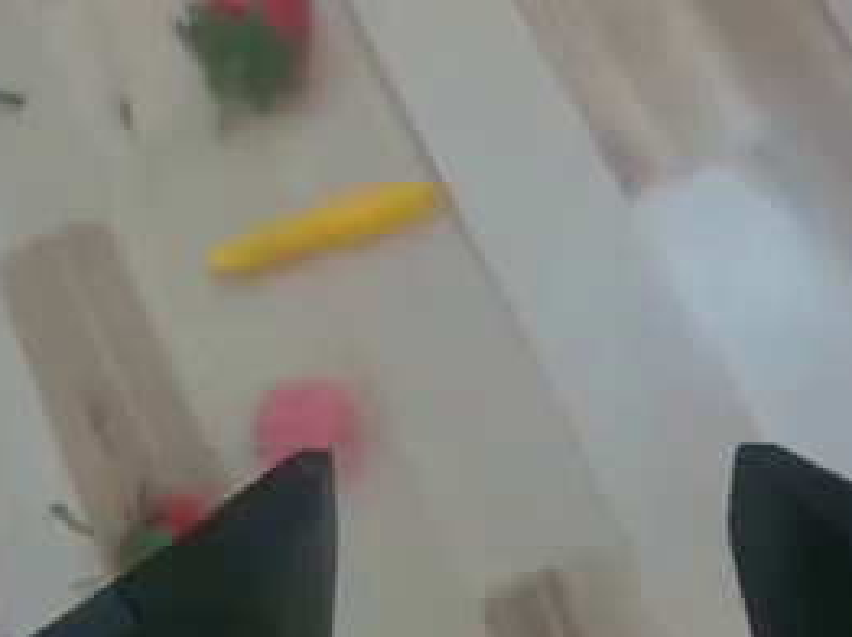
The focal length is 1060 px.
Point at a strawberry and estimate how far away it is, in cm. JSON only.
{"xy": [248, 24], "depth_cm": 29.4}
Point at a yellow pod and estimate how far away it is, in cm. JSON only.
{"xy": [362, 216], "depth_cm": 30.0}
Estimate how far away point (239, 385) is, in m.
0.303
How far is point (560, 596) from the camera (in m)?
0.280
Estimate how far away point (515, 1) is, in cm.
32.0
